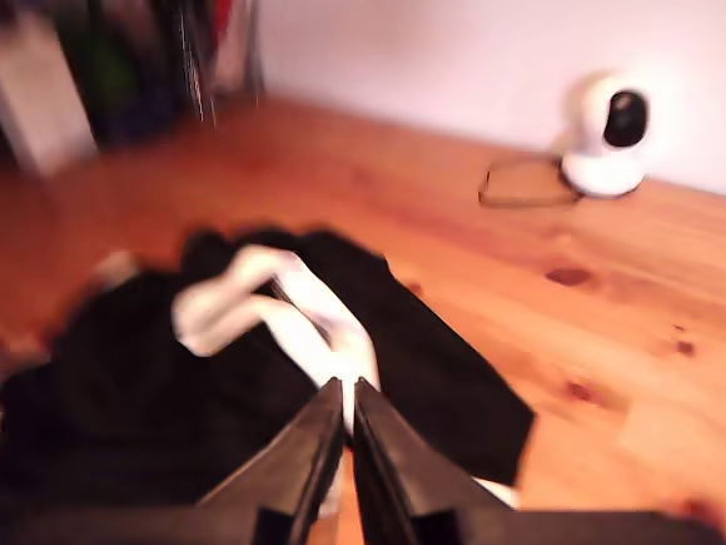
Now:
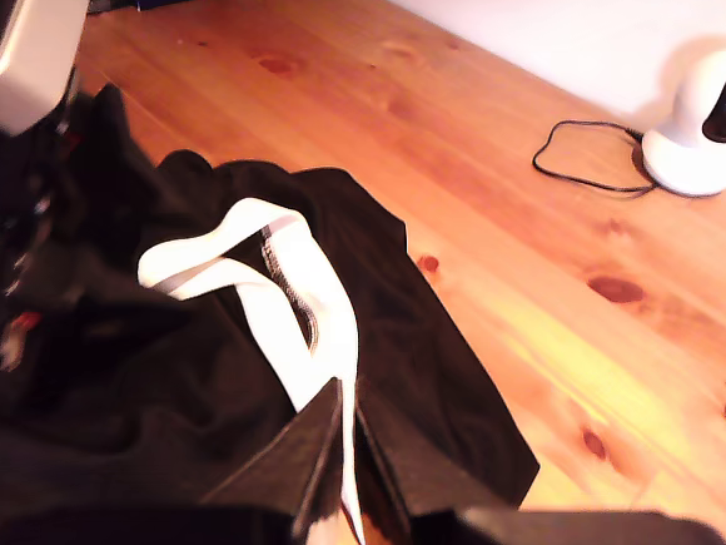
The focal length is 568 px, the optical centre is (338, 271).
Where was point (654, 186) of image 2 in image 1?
[580, 196]
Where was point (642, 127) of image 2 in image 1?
[559, 153]
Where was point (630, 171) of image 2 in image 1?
[558, 189]
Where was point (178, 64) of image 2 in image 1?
[169, 184]
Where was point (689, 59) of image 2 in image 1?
[580, 93]
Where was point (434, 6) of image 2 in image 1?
[370, 100]
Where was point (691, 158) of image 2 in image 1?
[602, 166]
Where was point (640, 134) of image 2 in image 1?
[558, 160]
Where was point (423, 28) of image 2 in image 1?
[365, 118]
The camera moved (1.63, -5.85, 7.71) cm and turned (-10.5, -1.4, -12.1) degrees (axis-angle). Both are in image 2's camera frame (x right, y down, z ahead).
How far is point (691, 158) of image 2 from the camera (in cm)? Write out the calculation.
In image 1: (602, 166)
Lens distortion: small
With the camera's turn undone = (602, 166) rotated by (10.5, 1.4, 12.1) degrees = (659, 116)
Disparity in y = 116 - 158 = -42 px
Pixels from centre = 116 - 271 = -155 px
Depth = (focal length * move down - pixels from centre * move ahead) / disparity = (568 * (-5.85) - (-155) * 7.71) / (-42) = (-3322.8 - (-1195.05)) / (-42) = -2127.75 / (-42) = 50.7 cm
